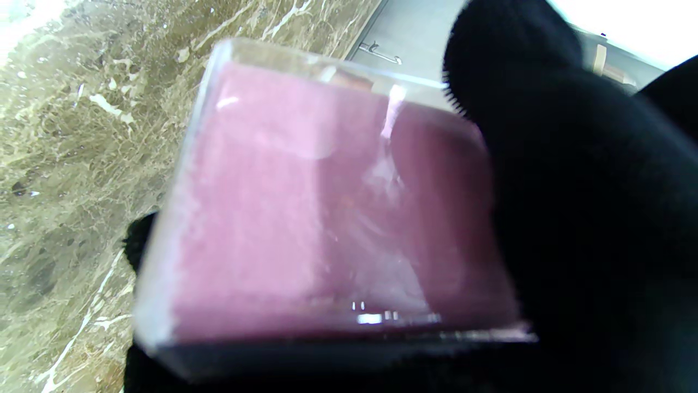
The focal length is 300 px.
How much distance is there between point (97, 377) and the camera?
14.07 inches

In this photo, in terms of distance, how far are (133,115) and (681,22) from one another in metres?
1.396

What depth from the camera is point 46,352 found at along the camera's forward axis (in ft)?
0.853

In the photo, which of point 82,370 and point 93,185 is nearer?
point 93,185

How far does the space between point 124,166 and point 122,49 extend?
94 mm

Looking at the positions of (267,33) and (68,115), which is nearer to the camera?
(68,115)

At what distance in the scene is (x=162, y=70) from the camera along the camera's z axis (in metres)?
0.237

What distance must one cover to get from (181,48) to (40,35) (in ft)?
0.339

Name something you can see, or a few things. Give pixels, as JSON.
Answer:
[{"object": "bottle", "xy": [326, 202]}]

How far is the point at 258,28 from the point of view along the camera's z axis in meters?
0.329

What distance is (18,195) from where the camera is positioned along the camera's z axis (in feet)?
0.588

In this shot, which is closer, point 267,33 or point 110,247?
point 110,247

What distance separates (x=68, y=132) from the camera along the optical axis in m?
0.190

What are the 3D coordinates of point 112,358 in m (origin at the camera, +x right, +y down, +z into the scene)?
(-0.284, 0.205, 0.369)

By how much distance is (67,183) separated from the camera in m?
0.206

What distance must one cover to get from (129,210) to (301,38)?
1.062 ft

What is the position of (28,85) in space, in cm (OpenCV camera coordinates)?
(-16.8, -5.9, 15.8)

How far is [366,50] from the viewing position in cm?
82.5
